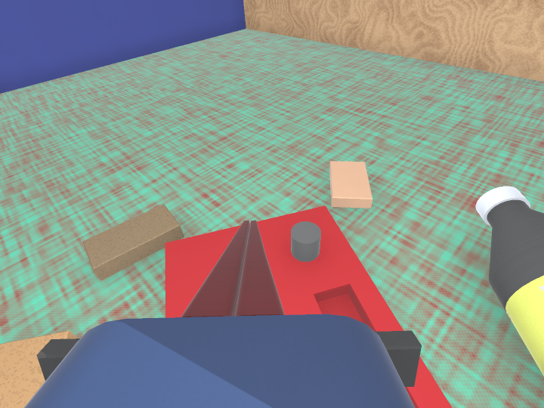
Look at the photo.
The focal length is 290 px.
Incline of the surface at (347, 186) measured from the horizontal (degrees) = 0
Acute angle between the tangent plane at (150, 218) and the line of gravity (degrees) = 90
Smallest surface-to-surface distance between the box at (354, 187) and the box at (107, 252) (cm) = 13.8
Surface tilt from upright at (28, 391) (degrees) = 90
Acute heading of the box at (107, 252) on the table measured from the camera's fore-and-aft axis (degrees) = 55
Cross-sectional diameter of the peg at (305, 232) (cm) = 2.2
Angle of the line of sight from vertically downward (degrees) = 48
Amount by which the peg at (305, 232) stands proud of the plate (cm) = 2.1
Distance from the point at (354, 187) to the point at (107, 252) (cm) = 22.2
